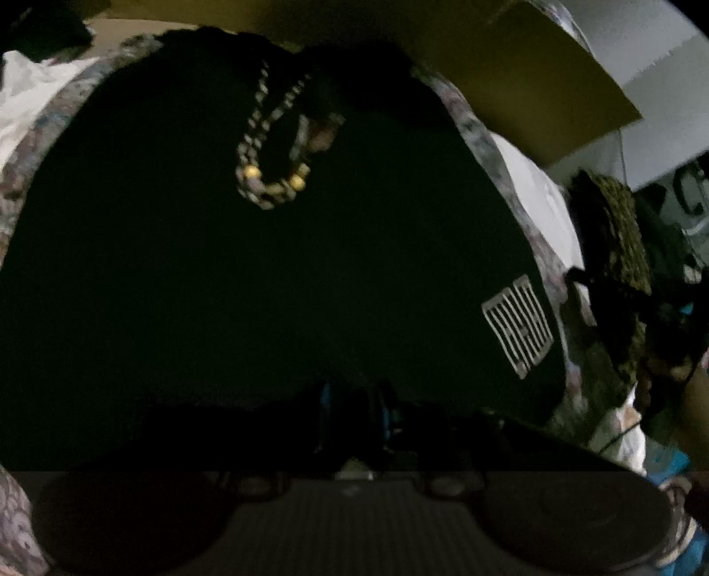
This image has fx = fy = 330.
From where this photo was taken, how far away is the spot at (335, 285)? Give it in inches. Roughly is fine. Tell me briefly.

Around 9 in.

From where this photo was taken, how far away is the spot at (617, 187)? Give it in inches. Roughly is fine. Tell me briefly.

Around 15 in.

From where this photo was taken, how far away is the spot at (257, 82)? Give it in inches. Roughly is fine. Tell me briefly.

Around 9 in.

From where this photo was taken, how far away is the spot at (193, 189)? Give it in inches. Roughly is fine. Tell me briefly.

Around 8 in.

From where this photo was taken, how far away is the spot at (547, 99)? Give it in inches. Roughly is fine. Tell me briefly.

Around 12 in.

